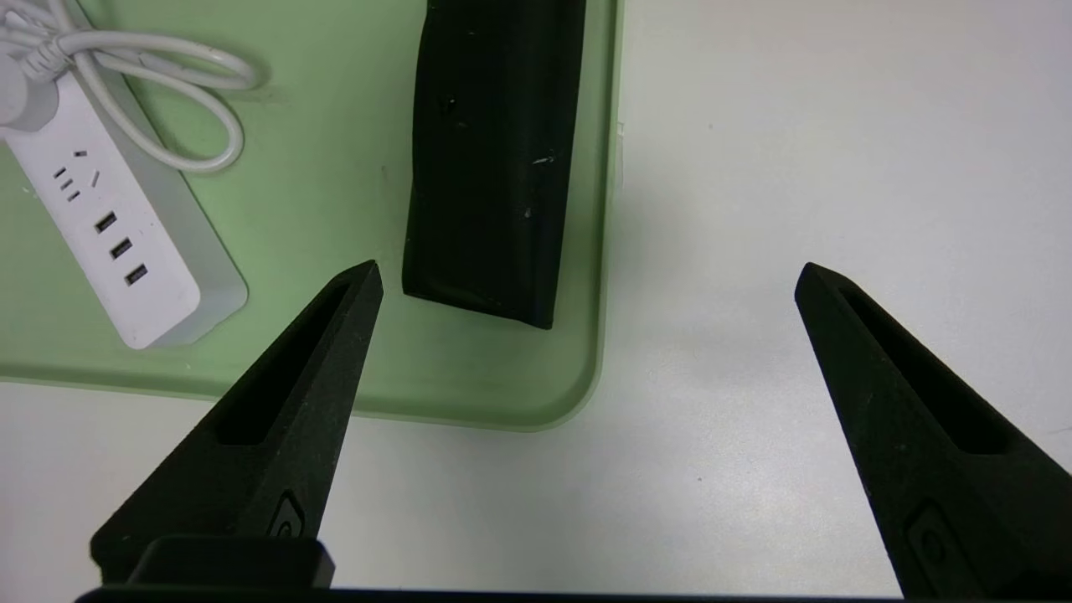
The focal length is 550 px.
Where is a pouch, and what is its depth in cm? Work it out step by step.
Pixel: (494, 152)
Endpoints: (413, 151), (570, 165)
Size in pixels = √((570 − 413)² + (165 − 151)²) = 158 px
Physical size ≈ 6.5 cm
Depth = focal length × physical size ÷ size in pixels = 550 × 6.5 ÷ 158 = 22.6 cm
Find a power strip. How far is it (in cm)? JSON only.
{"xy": [109, 227], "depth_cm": 24.5}
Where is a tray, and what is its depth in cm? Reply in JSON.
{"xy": [502, 394], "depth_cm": 25.5}
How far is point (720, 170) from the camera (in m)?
0.239
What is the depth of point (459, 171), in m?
0.217
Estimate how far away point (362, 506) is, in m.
0.270
